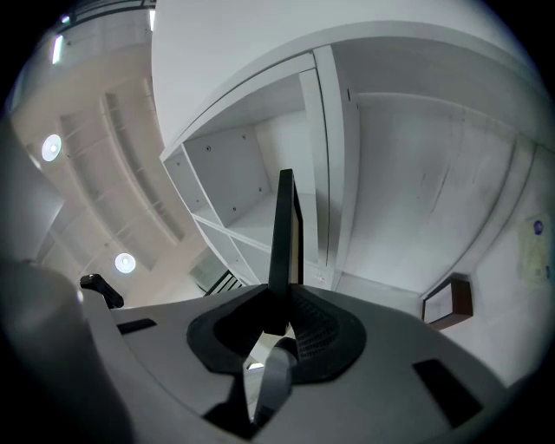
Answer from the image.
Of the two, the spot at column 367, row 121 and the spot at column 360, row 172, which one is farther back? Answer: spot at column 360, row 172
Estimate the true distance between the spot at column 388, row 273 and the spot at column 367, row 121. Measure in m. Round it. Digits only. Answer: 0.57
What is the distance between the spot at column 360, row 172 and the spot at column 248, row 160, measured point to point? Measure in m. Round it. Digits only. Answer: 0.34
